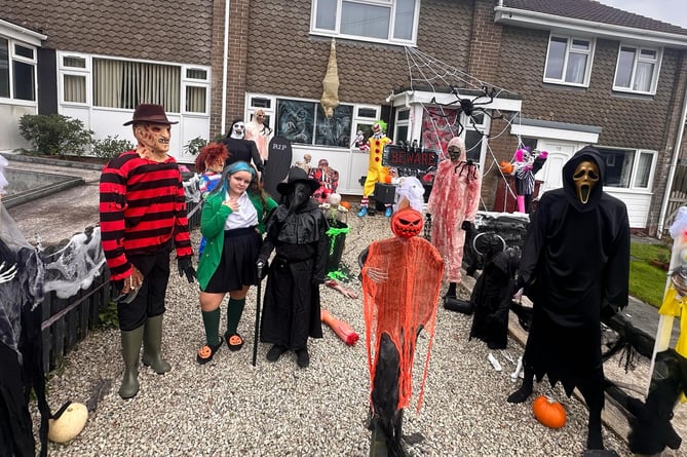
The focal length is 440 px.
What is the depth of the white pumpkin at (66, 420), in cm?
265.4
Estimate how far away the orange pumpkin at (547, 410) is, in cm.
324.2
